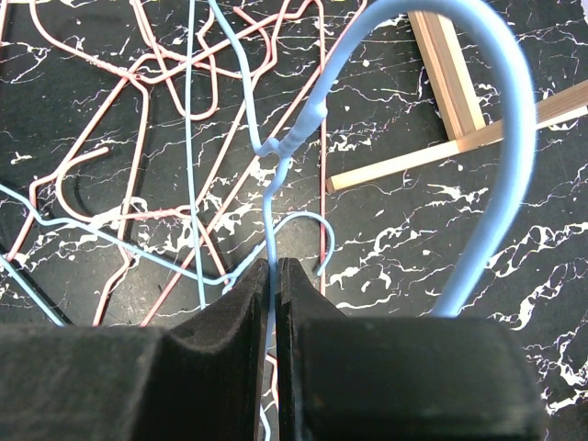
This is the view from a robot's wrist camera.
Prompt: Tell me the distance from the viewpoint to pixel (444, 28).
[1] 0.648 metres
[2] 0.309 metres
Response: [2] 0.309 metres

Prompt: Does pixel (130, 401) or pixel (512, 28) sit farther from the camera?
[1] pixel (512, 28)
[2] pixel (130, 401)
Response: [1] pixel (512, 28)

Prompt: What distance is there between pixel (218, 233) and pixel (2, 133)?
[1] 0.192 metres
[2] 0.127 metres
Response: [1] 0.192 metres

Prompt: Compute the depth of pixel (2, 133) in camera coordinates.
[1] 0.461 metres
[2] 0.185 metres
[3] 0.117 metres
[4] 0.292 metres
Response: [4] 0.292 metres

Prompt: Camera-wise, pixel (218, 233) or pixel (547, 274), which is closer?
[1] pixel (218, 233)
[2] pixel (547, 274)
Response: [1] pixel (218, 233)

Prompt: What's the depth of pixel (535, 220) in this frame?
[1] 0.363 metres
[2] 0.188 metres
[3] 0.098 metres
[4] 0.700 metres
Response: [1] 0.363 metres

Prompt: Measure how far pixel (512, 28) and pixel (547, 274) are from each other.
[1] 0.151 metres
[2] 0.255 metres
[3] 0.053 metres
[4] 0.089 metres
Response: [2] 0.255 metres

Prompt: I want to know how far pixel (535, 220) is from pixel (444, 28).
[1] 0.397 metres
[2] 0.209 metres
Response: [2] 0.209 metres

